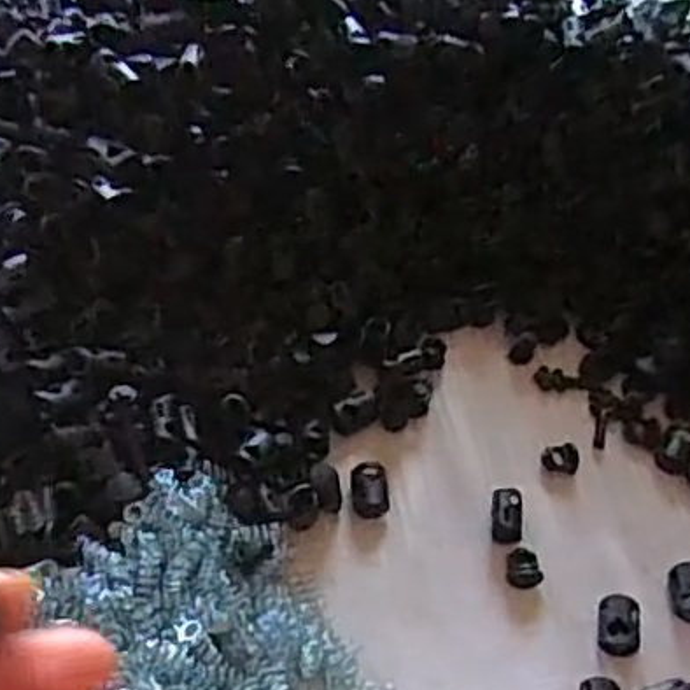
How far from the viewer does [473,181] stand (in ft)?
1.473

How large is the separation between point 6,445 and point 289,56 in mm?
201

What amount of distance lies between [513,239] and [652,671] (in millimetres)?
194

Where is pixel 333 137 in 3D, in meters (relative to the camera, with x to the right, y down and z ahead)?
(-0.005, -0.089, 0.428)

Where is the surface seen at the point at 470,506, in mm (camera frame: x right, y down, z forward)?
(49, 63, 382)

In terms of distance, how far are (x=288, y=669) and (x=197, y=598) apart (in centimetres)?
3.9

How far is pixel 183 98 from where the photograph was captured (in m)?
0.386

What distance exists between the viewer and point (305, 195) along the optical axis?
41.9 cm

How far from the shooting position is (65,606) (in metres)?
0.310

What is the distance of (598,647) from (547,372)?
12.4cm

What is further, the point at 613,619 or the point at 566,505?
the point at 566,505

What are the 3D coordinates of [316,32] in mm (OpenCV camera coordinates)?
(-13, -135, 432)

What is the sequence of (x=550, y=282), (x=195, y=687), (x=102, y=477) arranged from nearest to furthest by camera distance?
(x=195, y=687) → (x=102, y=477) → (x=550, y=282)

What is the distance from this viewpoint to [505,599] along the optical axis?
35.8 centimetres

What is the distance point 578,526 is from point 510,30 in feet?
0.738

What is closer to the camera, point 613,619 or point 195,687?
point 195,687

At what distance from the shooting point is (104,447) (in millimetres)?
337

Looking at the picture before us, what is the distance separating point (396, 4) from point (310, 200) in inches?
4.02

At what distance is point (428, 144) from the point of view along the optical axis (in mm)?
444

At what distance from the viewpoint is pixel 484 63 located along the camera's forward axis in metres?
0.452

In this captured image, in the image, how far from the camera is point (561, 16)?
46.1 centimetres

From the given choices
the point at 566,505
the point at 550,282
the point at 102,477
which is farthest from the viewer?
the point at 550,282
